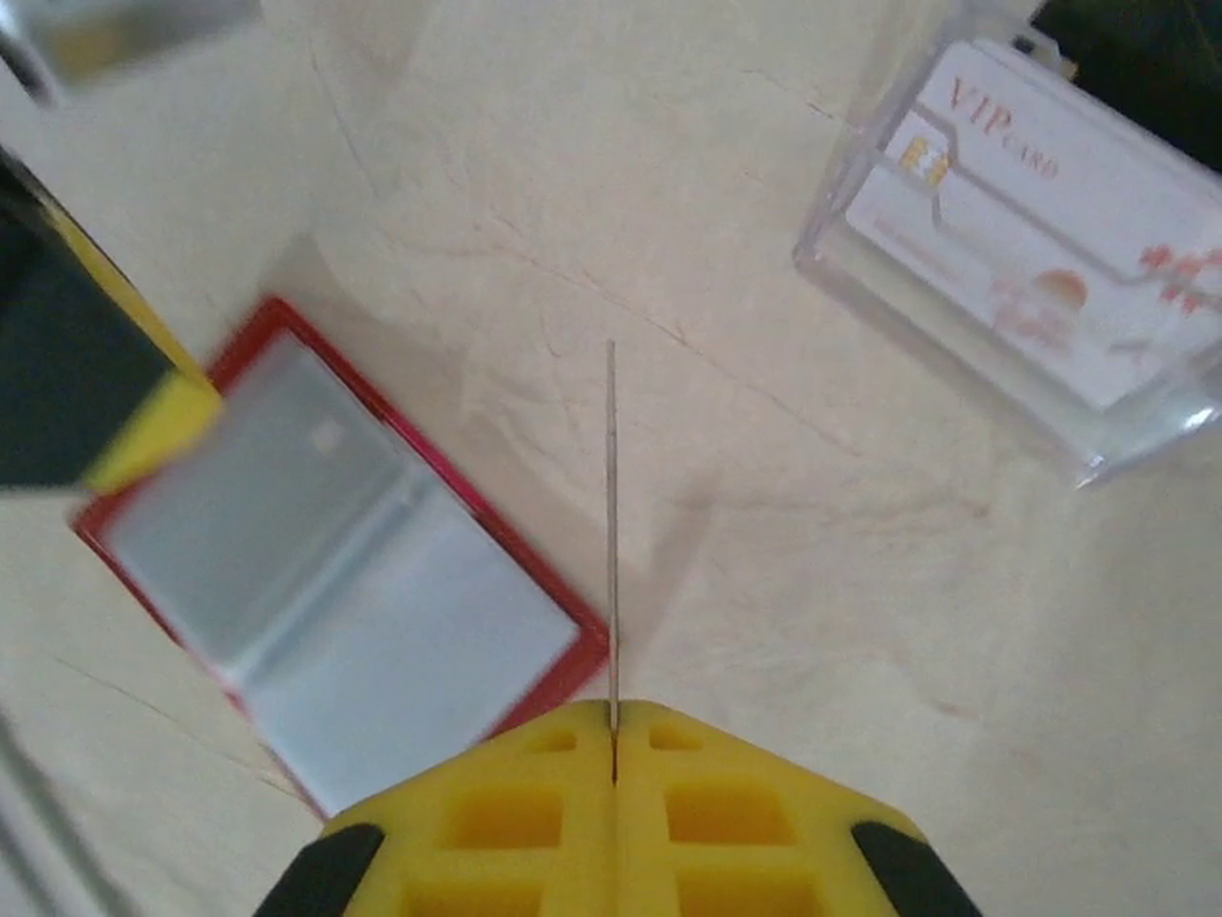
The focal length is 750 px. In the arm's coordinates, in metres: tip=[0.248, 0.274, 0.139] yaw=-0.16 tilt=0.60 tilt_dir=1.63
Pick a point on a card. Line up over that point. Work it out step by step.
Card: pixel (1051, 220)
Going straight down, the gripper lands at: (677, 635)
Gap right in the image ≈ 0.092 m
Gap up in the image ≈ 0.099 m
Image right, in the arm's axes = (cos(yaw), sin(yaw)) = (cos(-0.16), sin(-0.16)) = (0.987, -0.159)
Image up, in the arm's axes = (-sin(yaw), cos(yaw)) = (0.159, 0.987)
Move = gap right · image right + gap up · image up = 0.092 · (0.987, -0.159) + 0.099 · (0.159, 0.987) = (0.107, 0.083) m
Goal = tip + move = (0.248, 0.274) + (0.107, 0.083) = (0.355, 0.357) m
Length of the move = √(0.107² + 0.083²) = 0.135 m
Already lined up (within 0.02 m)? 0.135 ≥ 0.02, so no
